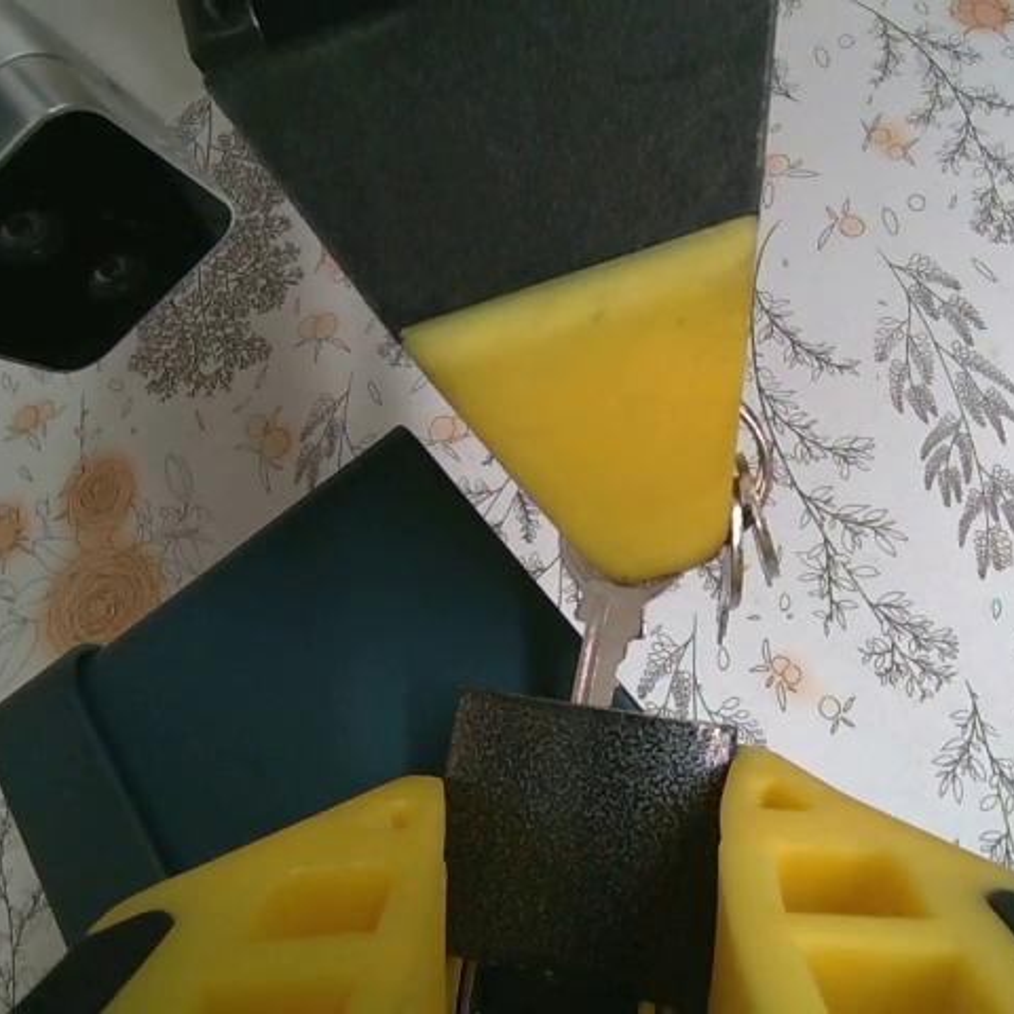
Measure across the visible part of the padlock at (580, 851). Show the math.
True span: about 2.6 cm
Endpoints: (564, 970), (601, 711)
Span in the image = sqrt((601 - 564)^2 + (970 - 711)^2) = 262 px
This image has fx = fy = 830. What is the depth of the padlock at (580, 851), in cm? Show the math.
Depth = focal length * true span / span in the image = 830 * 2.6 / 262 = 8.2 cm
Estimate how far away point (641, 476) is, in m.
0.09
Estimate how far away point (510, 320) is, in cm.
7.6
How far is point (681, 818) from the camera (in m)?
0.08
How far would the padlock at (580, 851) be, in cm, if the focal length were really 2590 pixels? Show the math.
Depth = focal length * true span / span in the image = 2590 * 2.6 / 262 = 25.7 cm
